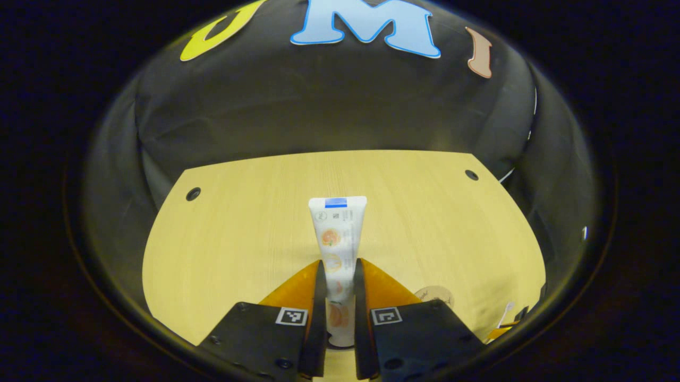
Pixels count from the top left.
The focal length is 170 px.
the point at <387, 182> depth: 17.9 inches
the point at <416, 182> z distance from camera: 18.0 inches
the point at <305, 153> or the point at <339, 245> farther away: the point at <305, 153>
d(the point at <305, 274>, the point at <476, 219>): 18.2 inches
depth reading for the point at <476, 219>: 13.7 inches
the point at <330, 110> distance from viewpoint: 17.3 inches
the point at <305, 274> depth: 4.7 inches
